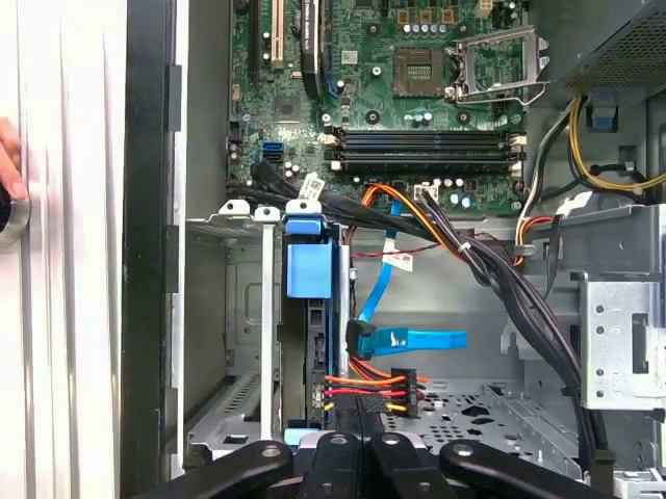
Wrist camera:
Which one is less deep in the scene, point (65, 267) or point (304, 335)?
point (304, 335)
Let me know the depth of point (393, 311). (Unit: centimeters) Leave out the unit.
35.5
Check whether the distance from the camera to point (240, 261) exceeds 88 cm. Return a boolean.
False
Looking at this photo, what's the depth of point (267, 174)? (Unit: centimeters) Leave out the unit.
29.0
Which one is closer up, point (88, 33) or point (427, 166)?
point (427, 166)
